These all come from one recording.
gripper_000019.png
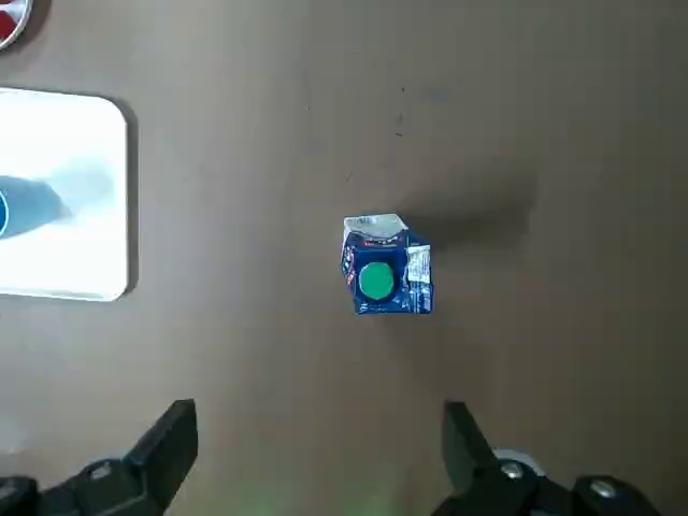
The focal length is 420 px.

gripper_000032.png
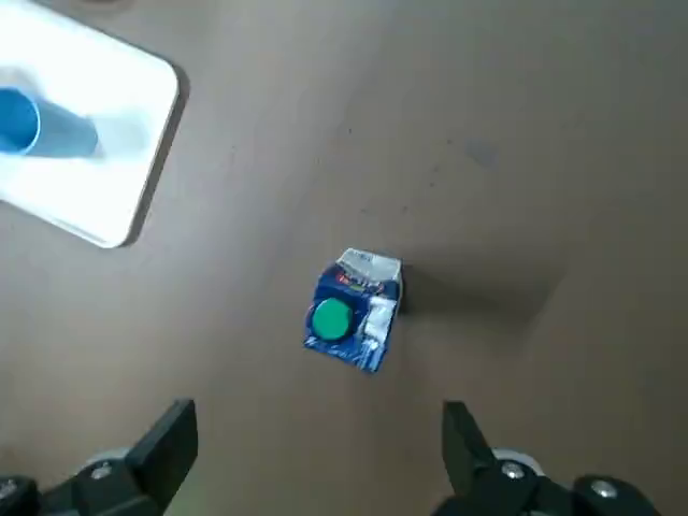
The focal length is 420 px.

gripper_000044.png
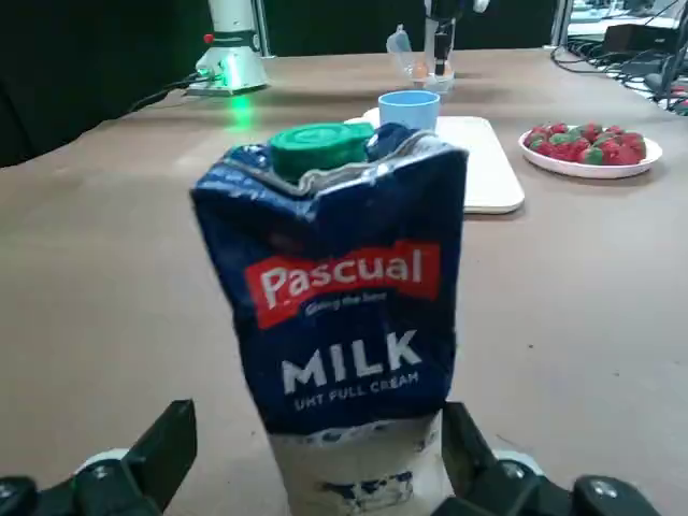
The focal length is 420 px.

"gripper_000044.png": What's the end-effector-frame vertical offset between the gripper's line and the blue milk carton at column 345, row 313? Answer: up: 44mm
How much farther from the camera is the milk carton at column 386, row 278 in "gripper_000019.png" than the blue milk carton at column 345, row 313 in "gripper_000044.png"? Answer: 266mm
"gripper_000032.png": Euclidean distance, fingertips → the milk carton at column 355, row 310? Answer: approx. 199mm
